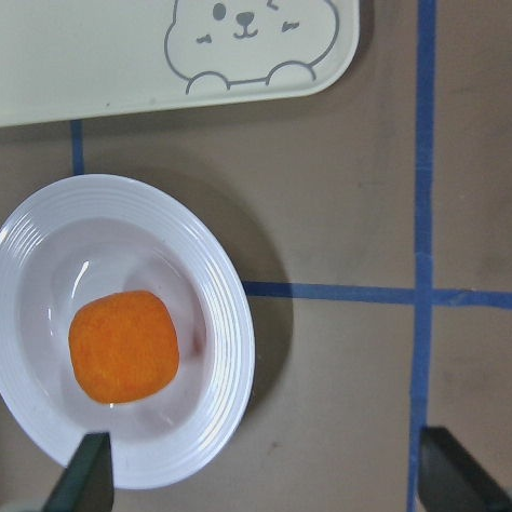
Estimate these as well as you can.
Q: How far in front of the end effector tip, along its axis, is the plate seen at x=94, y=237?
(A) 20.4 cm
(B) 34.2 cm
(C) 57.3 cm
(D) 12.1 cm
A: A
Q: Tell me the sideways offset of the plate seen at x=94, y=237 relative to the end effector.
(A) right 10.5 cm
(B) left 10.5 cm
A: B
Q: In the wrist cam, what up/down offset separates the end effector's pointing axis from the plate seen at x=94, y=237?
(A) down 5.1 cm
(B) up 5.1 cm
A: B
